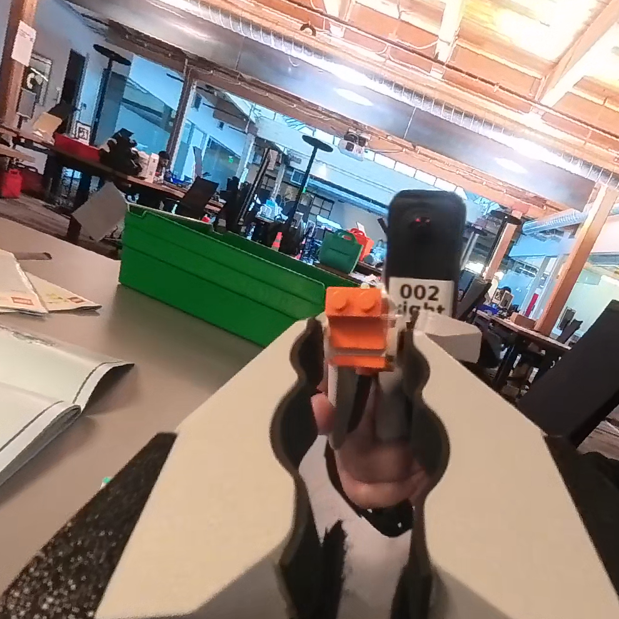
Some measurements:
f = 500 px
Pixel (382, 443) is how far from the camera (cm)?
24.4
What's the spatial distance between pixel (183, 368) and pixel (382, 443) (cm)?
26.5
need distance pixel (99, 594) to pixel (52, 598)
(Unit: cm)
0.6
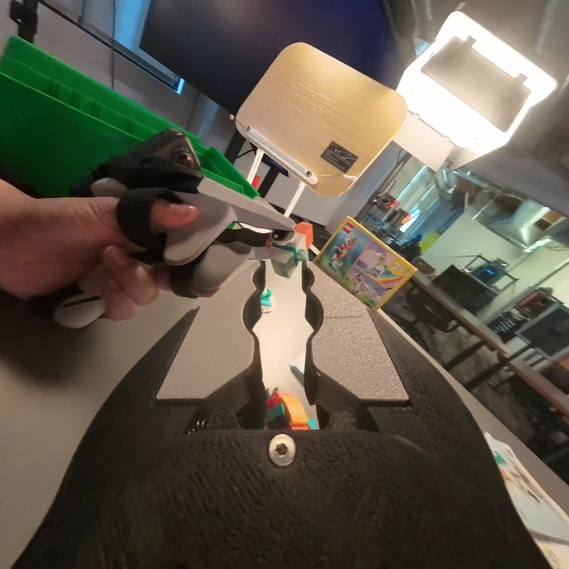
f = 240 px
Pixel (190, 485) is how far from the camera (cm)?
4.5
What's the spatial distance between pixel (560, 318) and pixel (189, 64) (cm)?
252.0
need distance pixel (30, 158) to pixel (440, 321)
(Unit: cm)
308.8
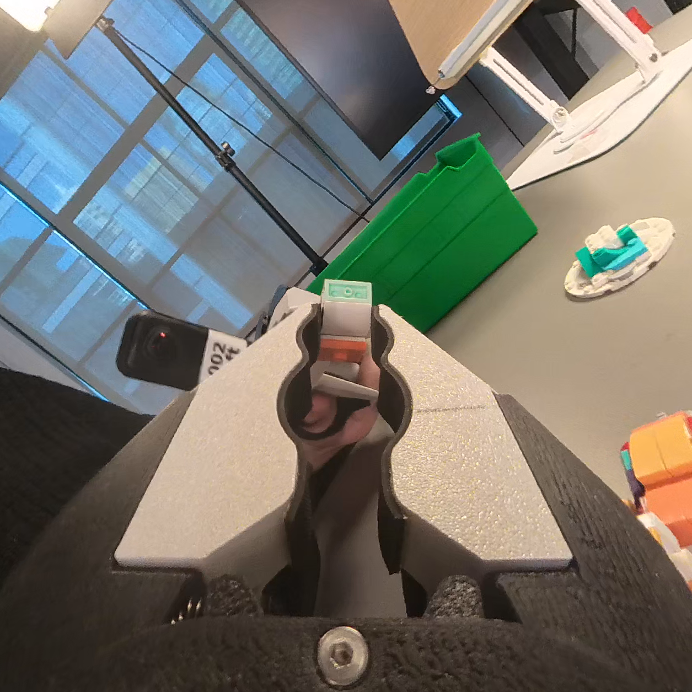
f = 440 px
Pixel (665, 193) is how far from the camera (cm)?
28.5
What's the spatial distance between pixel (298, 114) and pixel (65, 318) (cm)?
205.2
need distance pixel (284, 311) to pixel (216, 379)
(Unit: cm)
13.7
